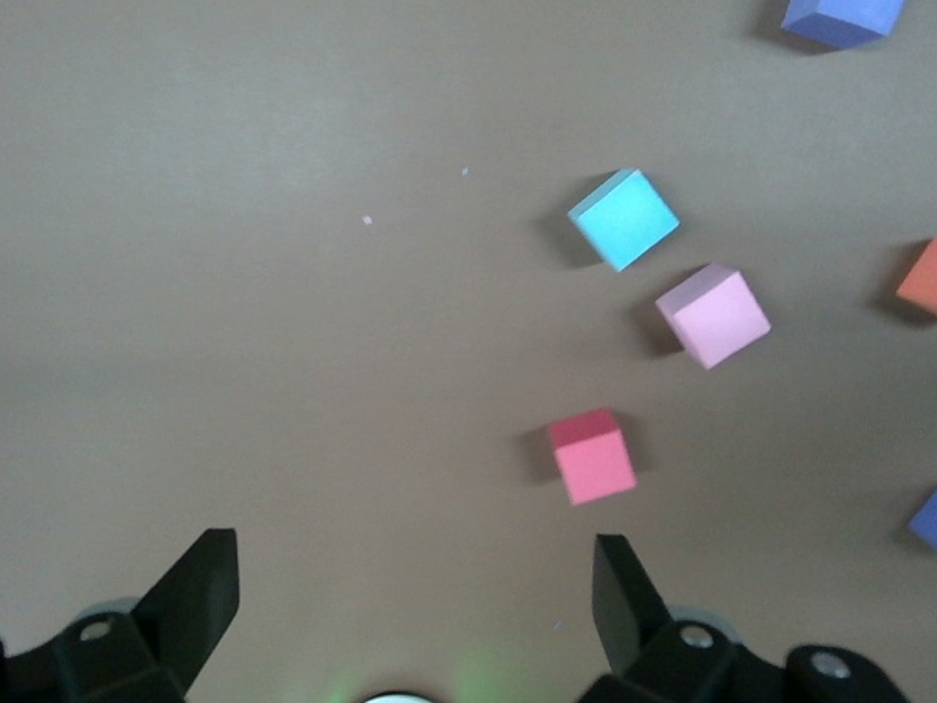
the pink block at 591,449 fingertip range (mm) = 408
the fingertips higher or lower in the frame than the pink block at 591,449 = lower
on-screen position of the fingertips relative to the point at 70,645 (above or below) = above
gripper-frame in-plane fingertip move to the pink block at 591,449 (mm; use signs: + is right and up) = (133, -75)
